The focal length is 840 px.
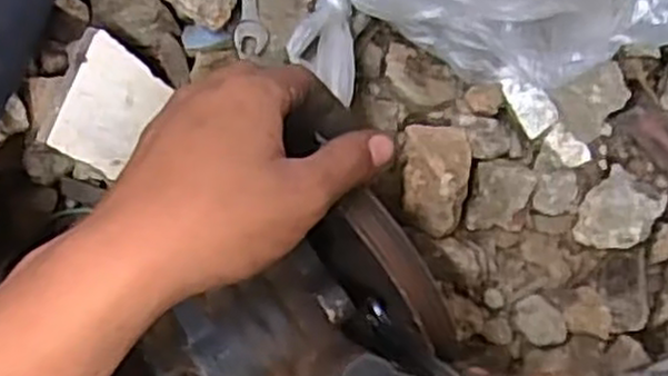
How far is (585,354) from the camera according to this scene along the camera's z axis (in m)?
0.519

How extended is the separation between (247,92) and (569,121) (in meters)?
0.246

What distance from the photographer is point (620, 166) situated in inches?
20.65

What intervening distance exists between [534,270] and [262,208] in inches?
10.17

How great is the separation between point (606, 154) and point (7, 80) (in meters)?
0.351

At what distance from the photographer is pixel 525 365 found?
0.517 m

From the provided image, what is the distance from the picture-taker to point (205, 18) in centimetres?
42.9

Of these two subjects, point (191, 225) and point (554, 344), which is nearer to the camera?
point (191, 225)

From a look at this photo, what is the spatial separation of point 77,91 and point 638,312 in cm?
34.8

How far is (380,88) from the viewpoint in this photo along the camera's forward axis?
488 mm

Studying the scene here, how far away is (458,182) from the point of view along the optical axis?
449mm

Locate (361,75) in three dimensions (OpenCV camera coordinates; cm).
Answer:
(1.5, -6.3, 47.8)

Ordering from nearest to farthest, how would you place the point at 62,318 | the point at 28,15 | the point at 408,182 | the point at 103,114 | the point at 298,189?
1. the point at 62,318
2. the point at 298,189
3. the point at 28,15
4. the point at 103,114
5. the point at 408,182

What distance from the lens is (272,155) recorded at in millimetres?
315

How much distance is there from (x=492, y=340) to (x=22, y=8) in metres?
0.317

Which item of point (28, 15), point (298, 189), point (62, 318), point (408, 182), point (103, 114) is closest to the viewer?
point (62, 318)

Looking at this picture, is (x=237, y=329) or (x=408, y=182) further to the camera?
(x=408, y=182)

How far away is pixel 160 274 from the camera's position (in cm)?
27.6

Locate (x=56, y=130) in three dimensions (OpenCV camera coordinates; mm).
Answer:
(-135, -28, 399)

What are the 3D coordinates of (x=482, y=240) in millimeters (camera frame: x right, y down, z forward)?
(86, 31, 506)

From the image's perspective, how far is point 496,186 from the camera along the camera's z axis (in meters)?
0.482

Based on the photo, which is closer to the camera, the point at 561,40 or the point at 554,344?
the point at 561,40

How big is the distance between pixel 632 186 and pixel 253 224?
30.0 centimetres
